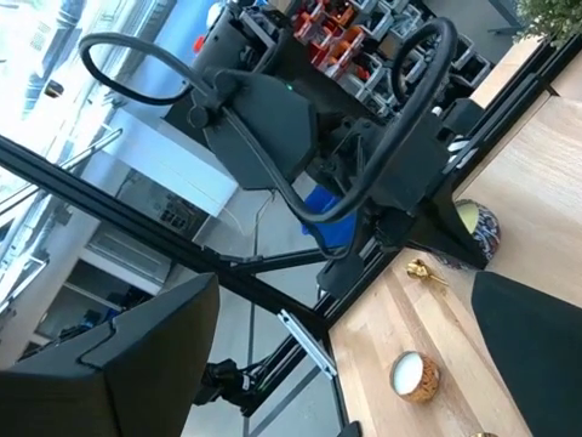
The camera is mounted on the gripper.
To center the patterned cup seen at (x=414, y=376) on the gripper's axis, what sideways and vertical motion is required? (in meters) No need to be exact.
right 0.12 m, down 0.30 m

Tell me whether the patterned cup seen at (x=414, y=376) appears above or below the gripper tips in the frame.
below

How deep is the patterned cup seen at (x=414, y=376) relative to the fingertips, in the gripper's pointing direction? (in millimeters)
approximately 295 mm

